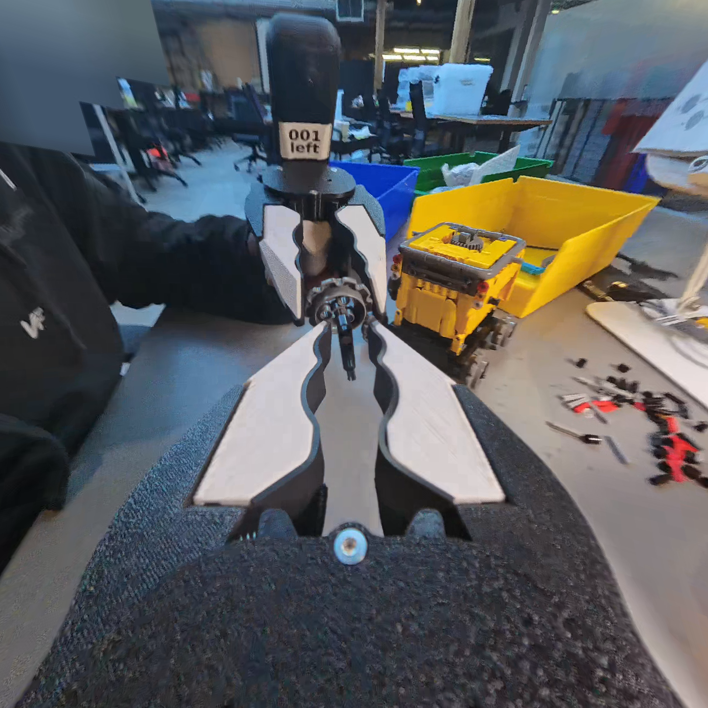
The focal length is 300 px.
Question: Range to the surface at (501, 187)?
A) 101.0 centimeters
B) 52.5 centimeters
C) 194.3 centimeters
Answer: B

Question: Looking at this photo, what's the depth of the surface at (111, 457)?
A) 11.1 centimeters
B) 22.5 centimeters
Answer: B

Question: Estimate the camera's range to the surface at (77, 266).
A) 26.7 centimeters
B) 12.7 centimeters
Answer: A

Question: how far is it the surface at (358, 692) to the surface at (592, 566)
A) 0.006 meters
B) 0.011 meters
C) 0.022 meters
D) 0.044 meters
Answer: D

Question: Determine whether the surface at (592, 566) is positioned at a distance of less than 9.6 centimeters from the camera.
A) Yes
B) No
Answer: A

